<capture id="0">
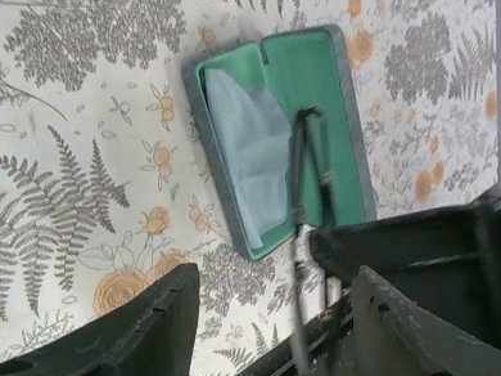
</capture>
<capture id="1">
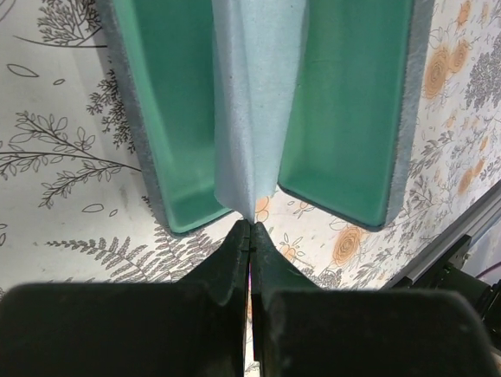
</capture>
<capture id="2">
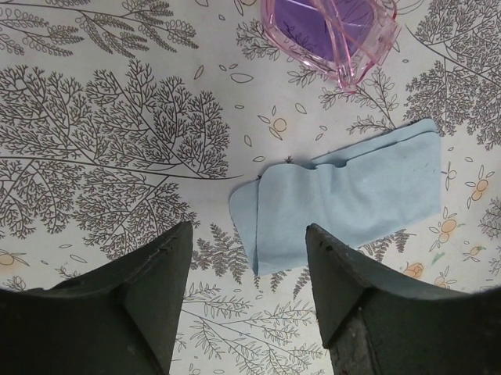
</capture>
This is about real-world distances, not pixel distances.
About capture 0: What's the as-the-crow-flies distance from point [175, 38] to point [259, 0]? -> That's roughly 3.5 inches.
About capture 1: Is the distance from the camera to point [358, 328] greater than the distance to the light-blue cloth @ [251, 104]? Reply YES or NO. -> NO
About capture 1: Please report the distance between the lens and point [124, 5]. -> Around 4.7 inches.
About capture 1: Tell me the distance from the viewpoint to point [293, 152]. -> It's 6.6 inches away.
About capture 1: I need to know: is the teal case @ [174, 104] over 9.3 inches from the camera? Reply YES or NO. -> NO
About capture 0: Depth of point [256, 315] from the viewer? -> Around 16.9 inches.
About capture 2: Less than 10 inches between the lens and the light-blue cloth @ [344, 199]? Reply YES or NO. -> YES
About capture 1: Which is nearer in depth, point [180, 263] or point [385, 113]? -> Point [385, 113] is nearer the lens.
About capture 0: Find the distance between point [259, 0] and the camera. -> I'd estimate 15.7 inches.
